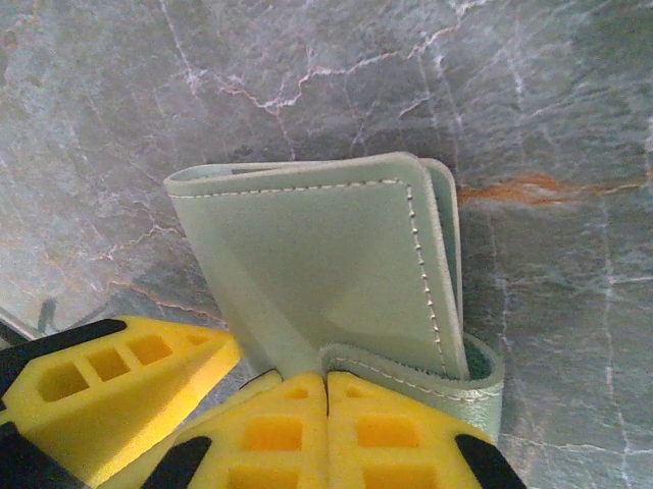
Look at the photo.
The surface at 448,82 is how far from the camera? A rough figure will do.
Roughly 7 centimetres.
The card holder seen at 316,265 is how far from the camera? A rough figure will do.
Roughly 8 centimetres.
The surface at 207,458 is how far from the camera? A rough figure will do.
Roughly 6 centimetres.
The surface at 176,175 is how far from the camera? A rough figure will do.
Roughly 11 centimetres.
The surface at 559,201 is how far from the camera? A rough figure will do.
Roughly 7 centimetres.
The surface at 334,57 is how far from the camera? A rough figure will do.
Roughly 8 centimetres.
